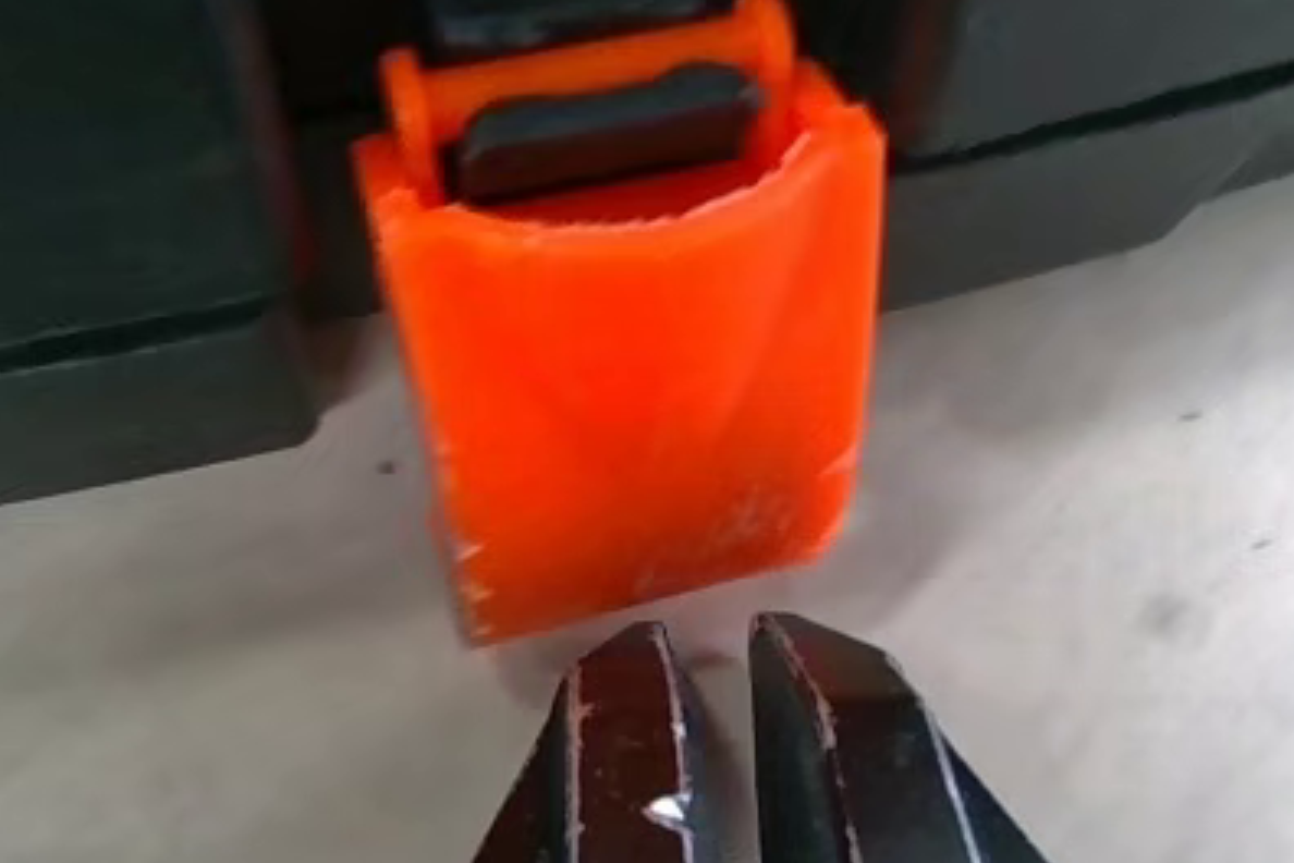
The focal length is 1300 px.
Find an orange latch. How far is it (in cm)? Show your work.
Pixel: (635, 348)
Edges: (405, 354), (876, 243)
Size in the image = √((876 − 405)² + (354 − 243)²) = 484 px
True size ≈ 2.9 cm
Distance from the camera = focal length × true size ÷ size in the image = 1300 × 2.9 ÷ 484 = 7.8 cm
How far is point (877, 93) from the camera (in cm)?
8.0
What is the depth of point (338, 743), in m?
0.100
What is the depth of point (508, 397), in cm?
7.9
